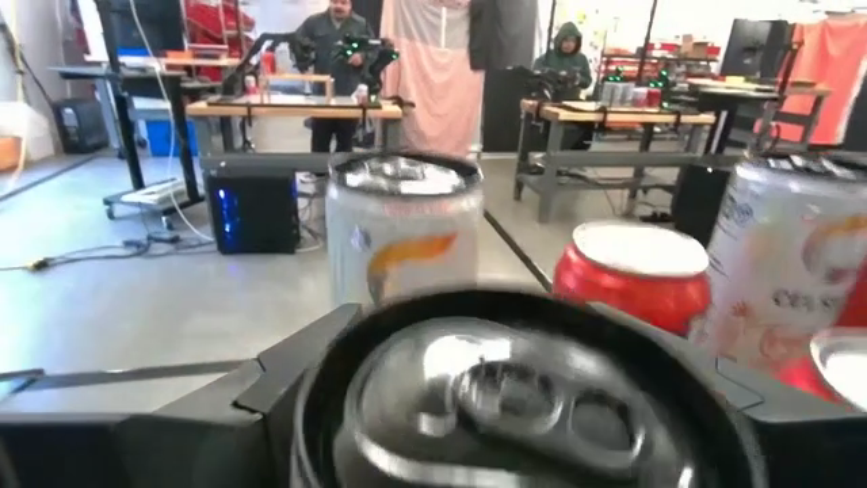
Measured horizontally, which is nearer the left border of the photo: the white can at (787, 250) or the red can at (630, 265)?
The red can
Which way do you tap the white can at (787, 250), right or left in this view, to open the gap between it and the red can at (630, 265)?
Right
